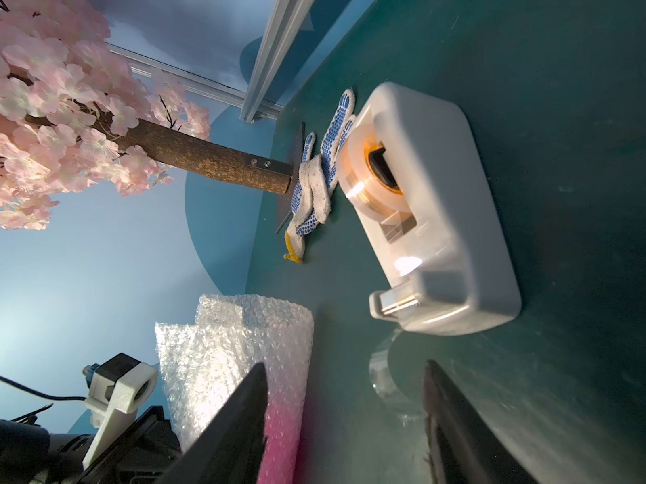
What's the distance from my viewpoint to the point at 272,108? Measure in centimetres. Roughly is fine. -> Roughly 74 cm from the viewpoint.
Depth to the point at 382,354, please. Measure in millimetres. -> 184 mm, roughly.
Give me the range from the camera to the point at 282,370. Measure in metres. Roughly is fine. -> Its depth is about 0.27 m.
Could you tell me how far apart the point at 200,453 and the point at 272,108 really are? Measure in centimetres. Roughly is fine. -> It comes to 78 cm.
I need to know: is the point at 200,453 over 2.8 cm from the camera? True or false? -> True.
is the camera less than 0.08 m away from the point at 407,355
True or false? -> False.
